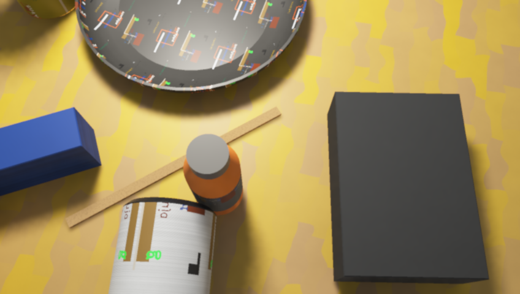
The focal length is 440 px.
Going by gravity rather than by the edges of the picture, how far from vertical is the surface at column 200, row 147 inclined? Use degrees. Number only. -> 90
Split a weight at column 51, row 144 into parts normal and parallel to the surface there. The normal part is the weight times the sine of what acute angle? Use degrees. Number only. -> 90
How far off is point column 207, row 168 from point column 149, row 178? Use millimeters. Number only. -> 118
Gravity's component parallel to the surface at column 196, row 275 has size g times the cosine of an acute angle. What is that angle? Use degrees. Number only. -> 38
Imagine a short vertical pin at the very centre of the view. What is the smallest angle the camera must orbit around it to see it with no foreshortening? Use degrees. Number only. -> 69
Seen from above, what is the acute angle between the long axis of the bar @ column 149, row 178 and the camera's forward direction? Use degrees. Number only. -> 59
